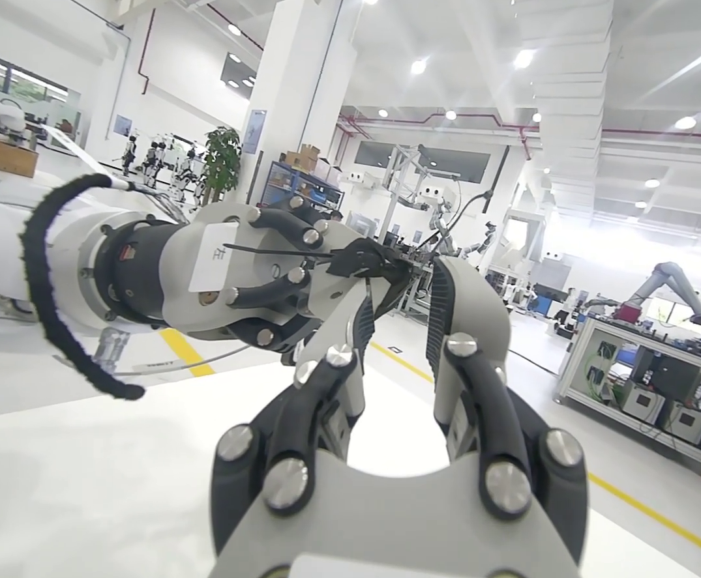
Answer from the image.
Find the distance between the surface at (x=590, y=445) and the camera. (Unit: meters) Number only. 2.015
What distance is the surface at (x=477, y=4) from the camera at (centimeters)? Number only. 347.5
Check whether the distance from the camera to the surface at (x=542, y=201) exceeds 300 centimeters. yes
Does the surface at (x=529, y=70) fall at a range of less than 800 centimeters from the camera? yes
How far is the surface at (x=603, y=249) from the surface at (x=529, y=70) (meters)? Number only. 3.976
